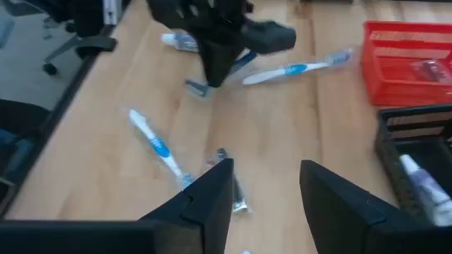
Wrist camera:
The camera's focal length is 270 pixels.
(1) To approach the white tube at (x=425, y=186) from its side facing away from the gripper, should you come in from the left or right, in the camera's view?
Solution: right
(2) To have a horizontal scan of the image reach the white tube at (x=425, y=186) only after the slim black stick at (x=239, y=194), should it begin at the right or left edge?
Solution: left
